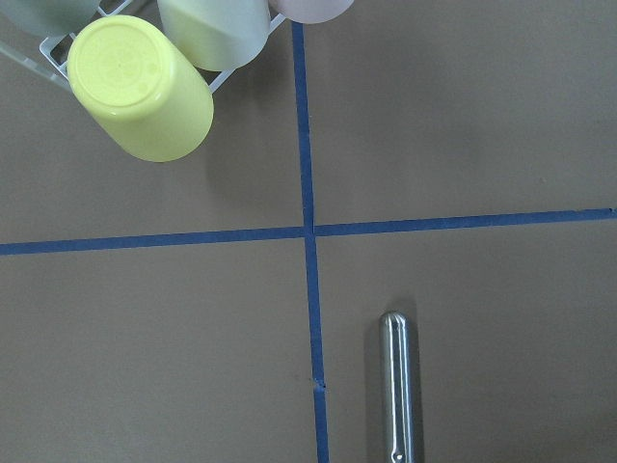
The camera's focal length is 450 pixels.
Find the depth of the point at 476,321. A rough figure will do.

~392 mm

What is the distance between the camera and the point at 321,405? A rough figure will do.

~393 mm

Determine the distance from the point at 602,346 to the point at 434,276. A rough figure will do.

~160 mm

Camera-to-point at 434,276 range? A rough figure will do.

~392 mm

